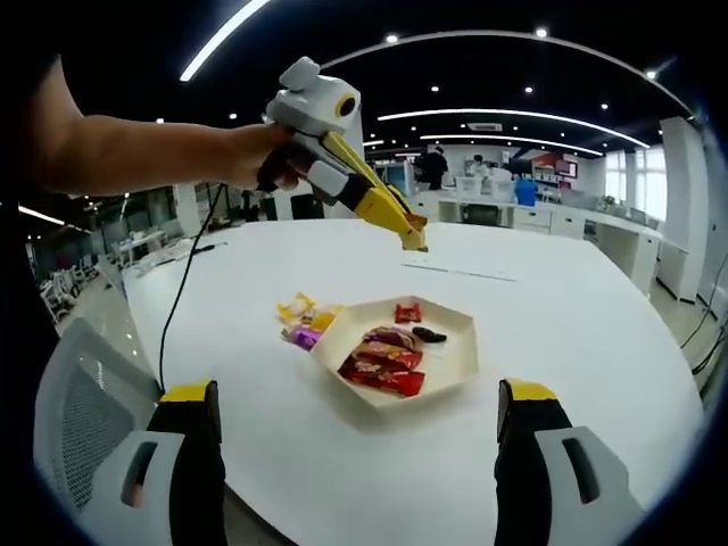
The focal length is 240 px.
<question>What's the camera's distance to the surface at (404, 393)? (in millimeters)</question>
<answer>233 mm</answer>
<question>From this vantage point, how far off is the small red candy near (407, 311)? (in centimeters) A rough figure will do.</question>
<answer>37 cm</answer>
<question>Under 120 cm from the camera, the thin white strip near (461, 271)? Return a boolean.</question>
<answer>true</answer>
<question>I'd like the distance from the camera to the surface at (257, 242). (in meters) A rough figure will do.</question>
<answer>1.09 m</answer>
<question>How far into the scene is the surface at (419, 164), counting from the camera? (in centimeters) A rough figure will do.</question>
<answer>376 cm</answer>
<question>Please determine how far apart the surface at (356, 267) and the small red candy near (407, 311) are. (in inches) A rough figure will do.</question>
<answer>11 in</answer>
